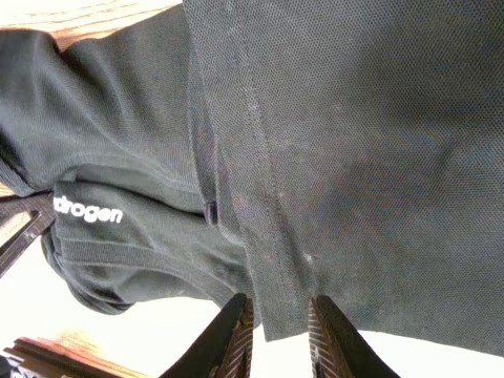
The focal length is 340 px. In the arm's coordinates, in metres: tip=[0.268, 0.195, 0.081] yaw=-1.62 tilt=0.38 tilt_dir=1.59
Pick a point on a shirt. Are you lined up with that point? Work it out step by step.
Shirt: pixel (387, 158)
Where the gripper would land: (341, 195)
Gap right in the picture ≈ 0.018 m
Gap up in the picture ≈ 0.021 m
Picture right, in the arm's axes = (cos(yaw), sin(yaw)) = (cos(-1.62), sin(-1.62)) = (-0.049, -0.999)
Picture up, in the arm's axes = (-sin(yaw), cos(yaw)) = (0.999, -0.049)
Move = gap right × picture right + gap up × picture up = 0.018 × (-0.049, -0.999) + 0.021 × (0.999, -0.049) = (0.020, -0.019) m
Goal = tip + move = (0.268, 0.195) + (0.020, -0.019) = (0.288, 0.176) m
Distance to move = √(0.020² + (-0.019)²) = 0.028 m
Lined up (within 0.02 m)? 0.028 ≥ 0.02, so no
